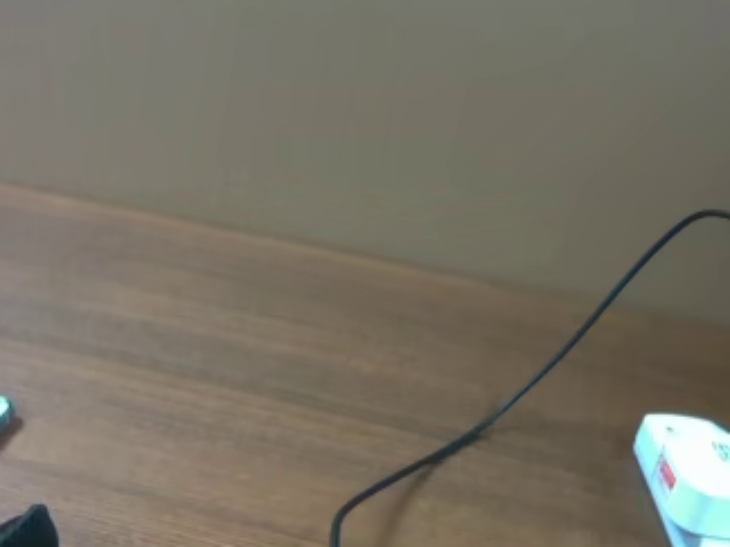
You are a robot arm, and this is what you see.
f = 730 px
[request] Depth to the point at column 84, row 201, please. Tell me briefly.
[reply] Its depth is about 0.671 m.
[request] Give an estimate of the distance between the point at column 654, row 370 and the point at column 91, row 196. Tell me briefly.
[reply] I get 0.504 m.
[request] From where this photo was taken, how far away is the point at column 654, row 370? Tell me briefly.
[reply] Somewhere near 0.516 m.
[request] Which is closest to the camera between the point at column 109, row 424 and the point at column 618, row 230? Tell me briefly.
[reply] The point at column 109, row 424.
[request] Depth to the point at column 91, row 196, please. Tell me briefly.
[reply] About 0.678 m.
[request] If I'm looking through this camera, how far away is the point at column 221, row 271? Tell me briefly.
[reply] Around 0.578 m.
